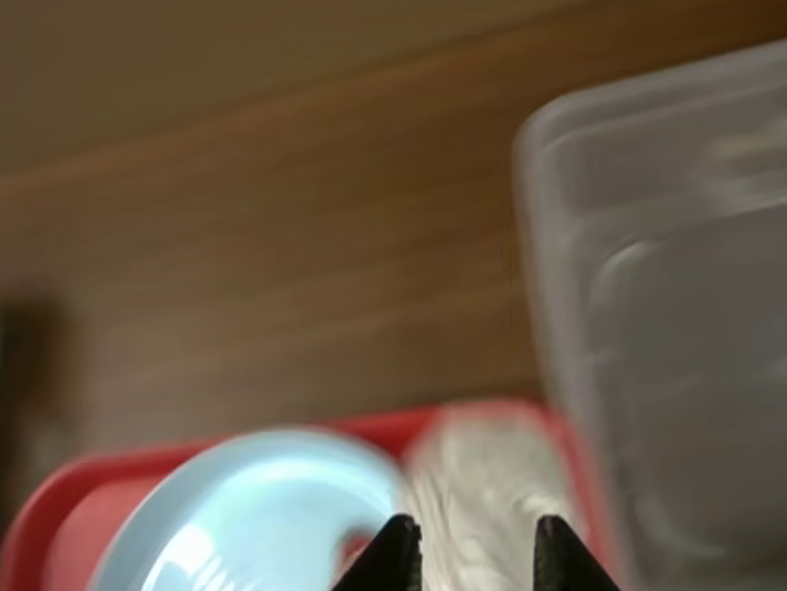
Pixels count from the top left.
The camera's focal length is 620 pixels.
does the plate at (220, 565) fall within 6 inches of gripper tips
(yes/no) No.
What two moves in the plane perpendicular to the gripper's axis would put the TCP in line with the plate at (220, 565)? Left: 4.8 inches; down: 6.2 inches.
